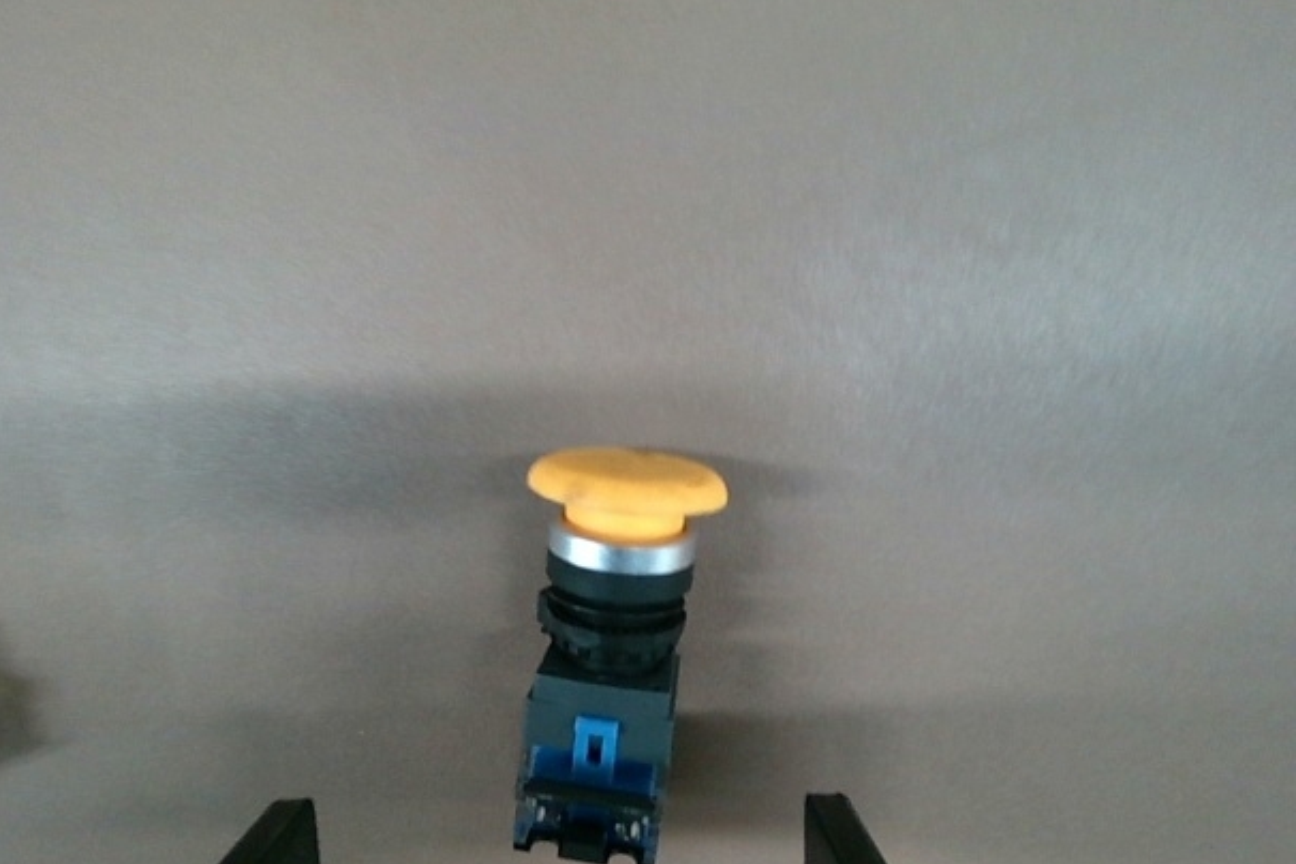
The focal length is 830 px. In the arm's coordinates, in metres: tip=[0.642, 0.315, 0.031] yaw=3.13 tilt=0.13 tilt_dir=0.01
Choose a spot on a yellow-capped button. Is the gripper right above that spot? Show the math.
Yellow-capped button: at (627, 497)
Where the gripper would land: (562, 810)
Gap right in the picture ≈ 0.013 m
Gap up in the picture ≈ 0.062 m
Picture right, in the arm's axes = (cos(yaw), sin(yaw)) = (cos(3.13), sin(3.13)) = (-1.000, 0.012)
Picture up, in the arm's axes = (-sin(yaw), cos(yaw)) = (-0.012, -1.000)
Move = gap right × picture right + gap up × picture up = 0.013 × (-1.000, 0.012) + 0.062 × (-0.012, -1.000) = (-0.014, -0.062) m
Target = tip + move = (0.642, 0.315) + (-0.014, -0.062) = (0.628, 0.253) m
Length of the move = √((-0.014)² + (-0.062)²) = 0.064 m
Lined up (within 0.02 m)? 0.064 ≥ 0.02, so no
